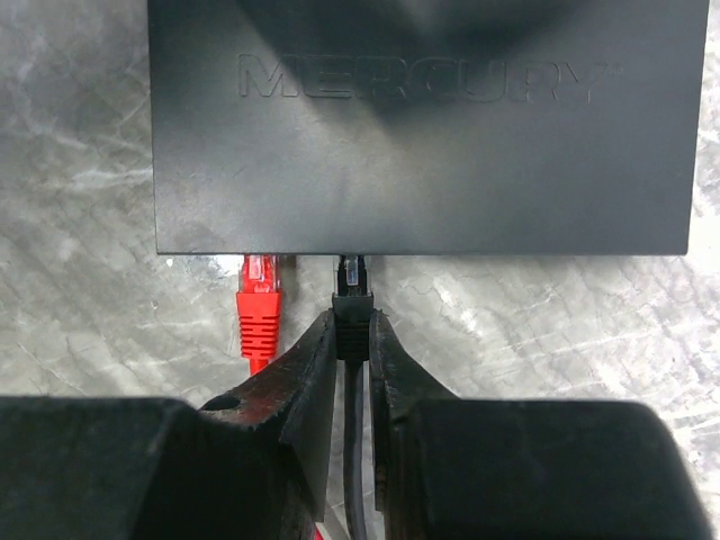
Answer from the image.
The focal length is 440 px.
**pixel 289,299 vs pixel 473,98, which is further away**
Pixel 289,299.

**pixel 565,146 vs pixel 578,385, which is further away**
Pixel 578,385.

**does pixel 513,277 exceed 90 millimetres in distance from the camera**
Yes.

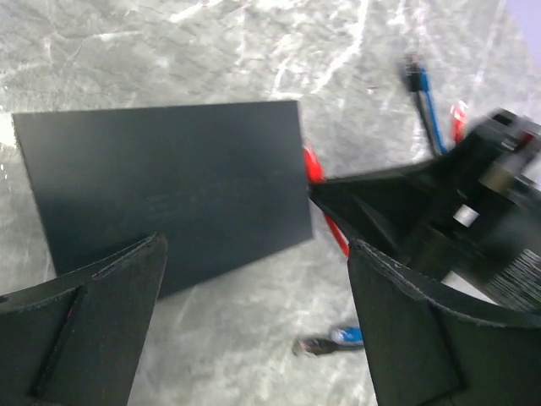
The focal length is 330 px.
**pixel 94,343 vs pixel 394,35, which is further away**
Pixel 394,35.

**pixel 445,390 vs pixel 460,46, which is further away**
Pixel 460,46.

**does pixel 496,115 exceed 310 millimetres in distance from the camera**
No.

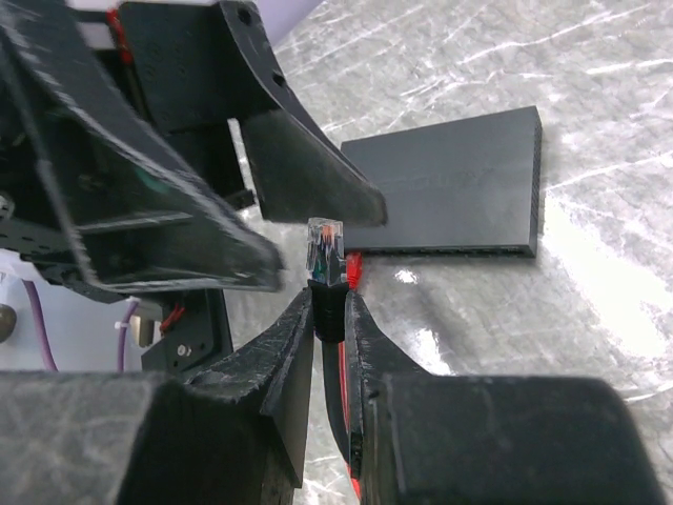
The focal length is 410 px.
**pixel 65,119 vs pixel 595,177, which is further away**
Pixel 595,177.

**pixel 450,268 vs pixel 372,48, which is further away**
Pixel 372,48.

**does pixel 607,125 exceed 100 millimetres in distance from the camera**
Yes.

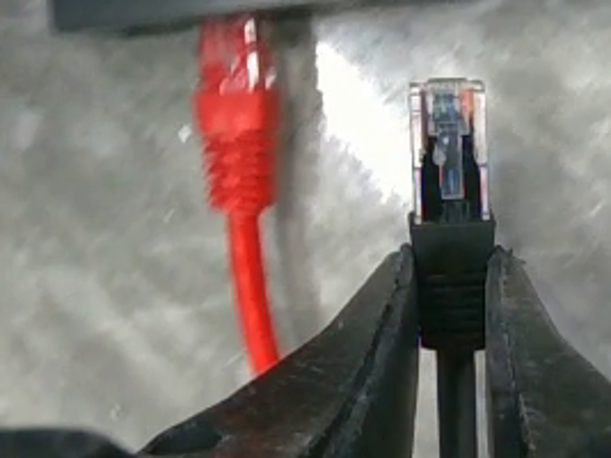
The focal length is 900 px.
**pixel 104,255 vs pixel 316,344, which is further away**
Pixel 104,255.

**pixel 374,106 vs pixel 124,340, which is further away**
Pixel 124,340.

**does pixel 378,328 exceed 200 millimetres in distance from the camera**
No.

